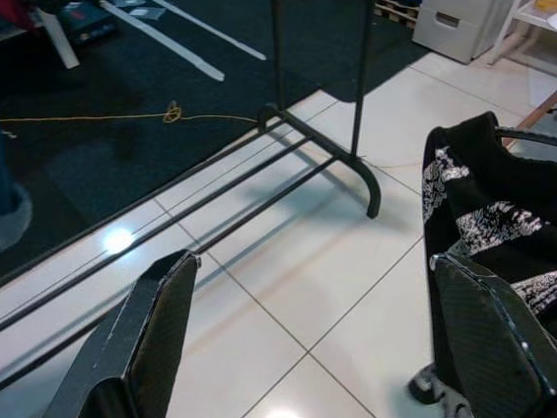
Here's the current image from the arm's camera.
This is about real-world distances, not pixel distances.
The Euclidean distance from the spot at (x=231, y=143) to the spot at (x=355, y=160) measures 42.5 cm.
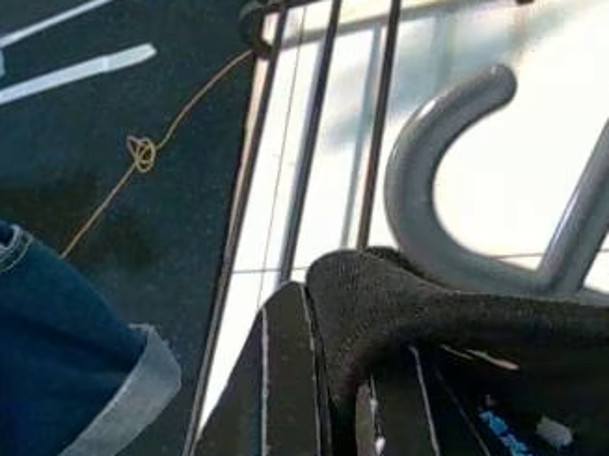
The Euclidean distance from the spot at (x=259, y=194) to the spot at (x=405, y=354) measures 117.6 cm.
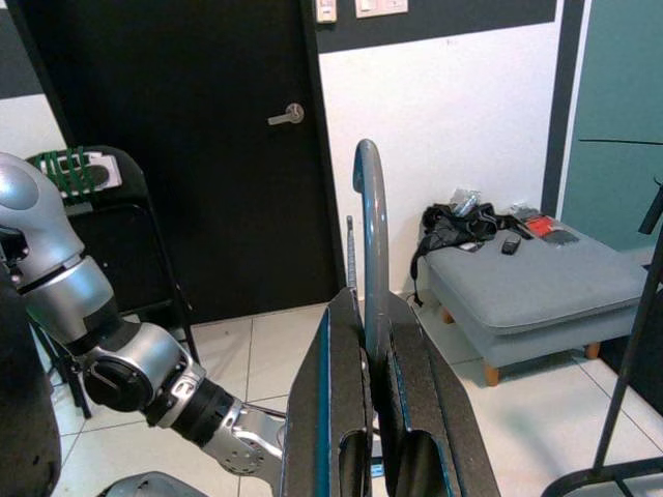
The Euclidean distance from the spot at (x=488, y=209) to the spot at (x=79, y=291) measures 130.3 cm.
